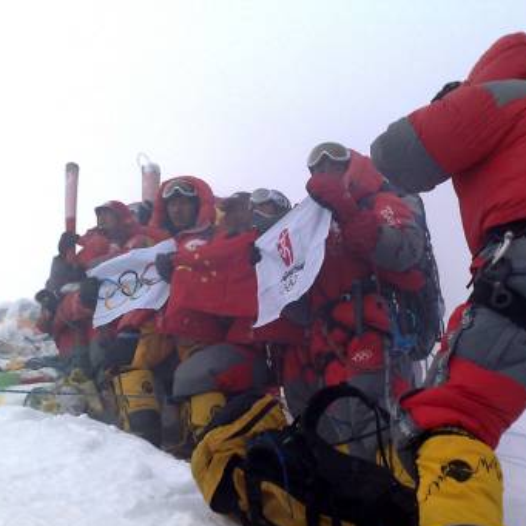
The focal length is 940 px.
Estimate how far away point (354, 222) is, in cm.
345.5
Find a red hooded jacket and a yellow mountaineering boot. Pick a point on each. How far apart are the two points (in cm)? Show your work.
Red hooded jacket: pixel (520, 147), depth ≈ 263.5 cm
Yellow mountaineering boot: pixel (138, 404), depth ≈ 433.1 cm
Difference in the image plane ≈ 165.4 cm
Depth difference = 433.1 − 263.5 = 169.6 cm
Total distance = √(difference in the image plane² + depth difference²) = √(165.4² + 169.6²) = 236.9 cm
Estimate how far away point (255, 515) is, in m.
2.66
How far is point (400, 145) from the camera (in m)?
2.71
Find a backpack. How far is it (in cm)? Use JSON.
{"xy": [307, 489], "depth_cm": 267.8}
